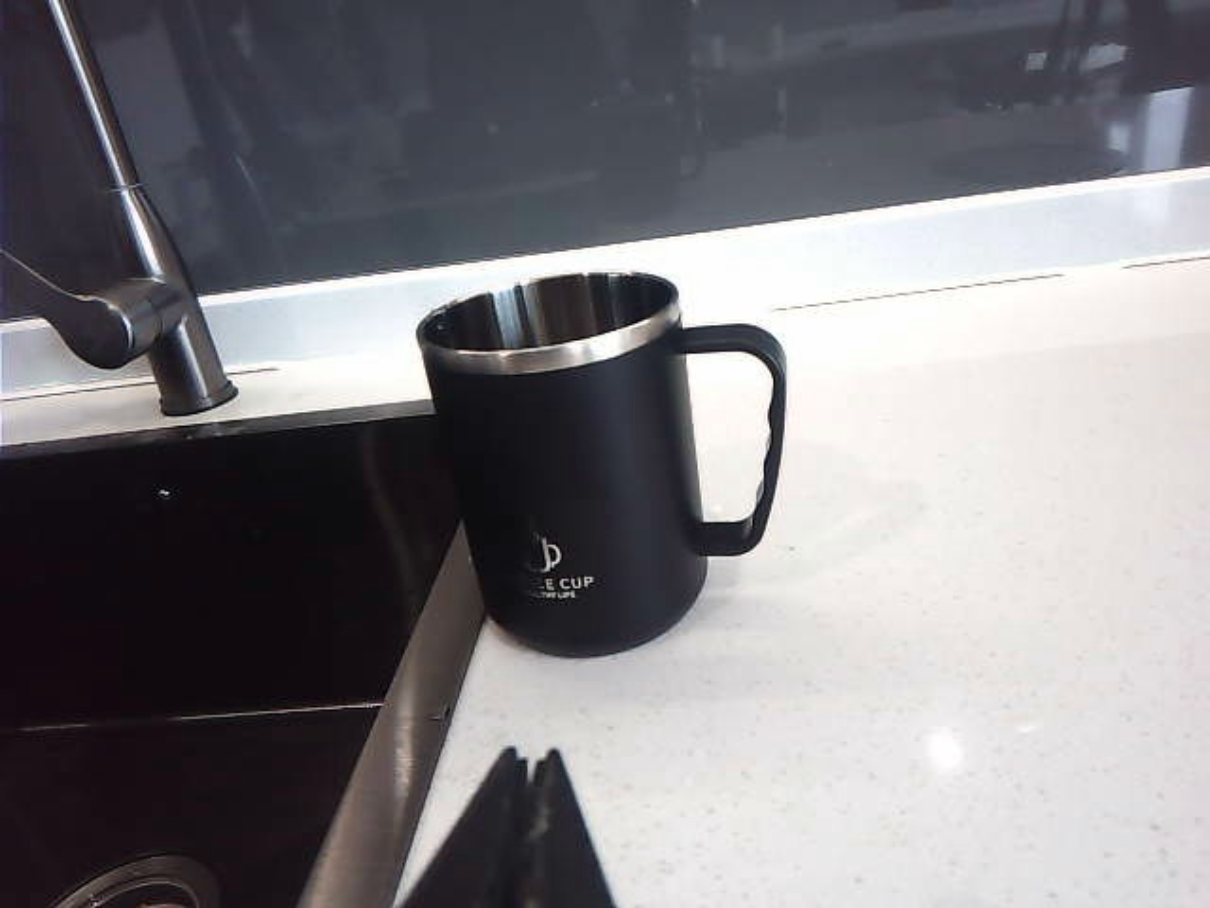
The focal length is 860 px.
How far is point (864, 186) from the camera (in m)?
0.584
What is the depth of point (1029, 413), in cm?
40.7
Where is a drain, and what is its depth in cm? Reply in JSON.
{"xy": [171, 880], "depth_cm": 45.8}
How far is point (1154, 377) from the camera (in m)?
0.423
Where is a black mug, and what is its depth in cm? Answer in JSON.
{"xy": [556, 373], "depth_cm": 23.7}
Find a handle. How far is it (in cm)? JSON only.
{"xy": [721, 538], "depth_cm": 29.2}
